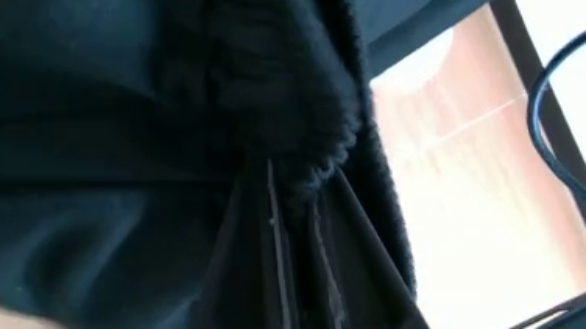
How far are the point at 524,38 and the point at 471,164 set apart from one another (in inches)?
17.20

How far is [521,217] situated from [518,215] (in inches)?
0.48

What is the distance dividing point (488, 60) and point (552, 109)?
0.823 feet

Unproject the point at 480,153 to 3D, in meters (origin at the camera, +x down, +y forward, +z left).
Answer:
(-0.031, 1.622, -0.576)

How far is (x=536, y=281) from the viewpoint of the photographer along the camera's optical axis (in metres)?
1.591

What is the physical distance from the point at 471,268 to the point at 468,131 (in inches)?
16.57

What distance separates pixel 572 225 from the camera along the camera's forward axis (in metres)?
1.674

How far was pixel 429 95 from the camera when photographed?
1.596 meters

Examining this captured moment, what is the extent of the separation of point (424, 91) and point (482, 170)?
30.4 centimetres

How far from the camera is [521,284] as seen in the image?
1573 mm

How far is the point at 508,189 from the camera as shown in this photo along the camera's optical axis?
1628 millimetres

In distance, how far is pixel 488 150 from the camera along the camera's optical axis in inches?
64.31

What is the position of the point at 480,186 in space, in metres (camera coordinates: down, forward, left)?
(0.069, 1.598, -0.570)

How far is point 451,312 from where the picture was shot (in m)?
1.483

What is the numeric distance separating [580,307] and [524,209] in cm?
122.2

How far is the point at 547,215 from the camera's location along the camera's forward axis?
1652mm

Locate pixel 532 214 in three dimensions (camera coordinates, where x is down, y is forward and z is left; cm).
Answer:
(15.8, 163.5, -74.3)

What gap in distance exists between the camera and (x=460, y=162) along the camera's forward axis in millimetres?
1593
